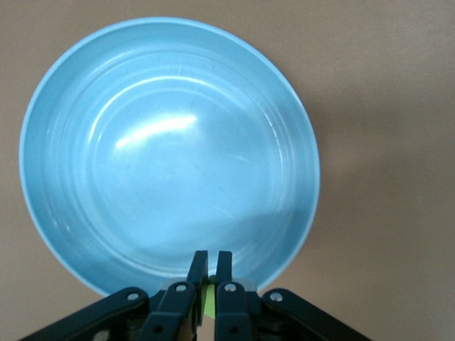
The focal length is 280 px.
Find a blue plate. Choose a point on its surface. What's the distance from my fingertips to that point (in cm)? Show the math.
Where the fingertips would meet: at (212, 277), depth ≈ 16.4 cm
Blue plate: at (107, 142), depth ≈ 19.9 cm
Ahead = object depth − fingertip depth = 19.9 − 16.4 = 3.5 cm
Right of the fingertips ≈ -7.8 cm
Down from the fingertips ≈ -8.5 cm
Straight-line distance = √(ahead² + right² + down²) = √(3.5² + (-7.8)² + (-8.5)²) = 12.1 cm
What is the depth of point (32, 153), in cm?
18.5
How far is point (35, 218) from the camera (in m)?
0.19
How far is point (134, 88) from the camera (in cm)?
18.9
